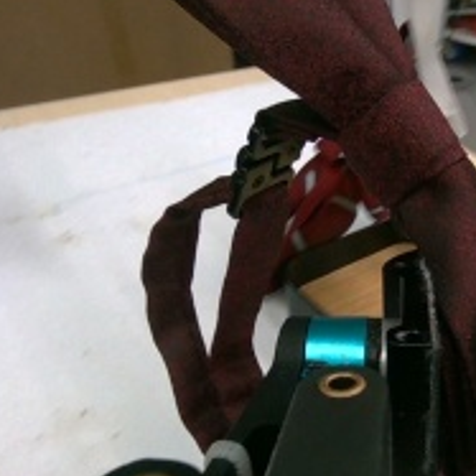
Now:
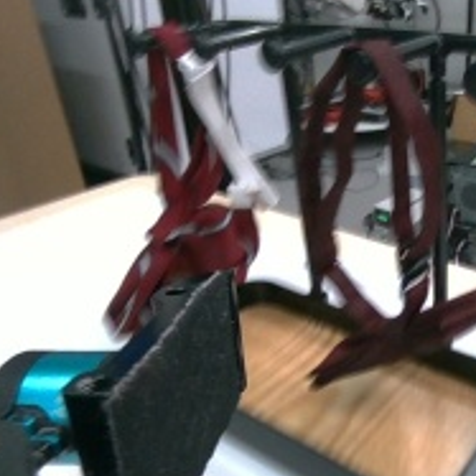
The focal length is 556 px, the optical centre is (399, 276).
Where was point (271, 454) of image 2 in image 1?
hidden
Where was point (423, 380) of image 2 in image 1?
out of view
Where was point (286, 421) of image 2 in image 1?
hidden
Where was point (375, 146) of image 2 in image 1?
out of view
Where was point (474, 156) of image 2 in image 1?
out of view
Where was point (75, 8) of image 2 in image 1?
out of view
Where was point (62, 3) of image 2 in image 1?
out of view
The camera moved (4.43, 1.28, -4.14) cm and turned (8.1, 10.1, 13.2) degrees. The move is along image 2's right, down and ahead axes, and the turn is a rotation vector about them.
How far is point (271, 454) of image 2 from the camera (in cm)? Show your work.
In image 1: hidden, so can't triangulate
Depth by eye ≈ 27.2 cm
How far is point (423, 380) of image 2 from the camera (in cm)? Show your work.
In image 1: out of view, so can't triangulate
Depth by eye ≈ 31.5 cm
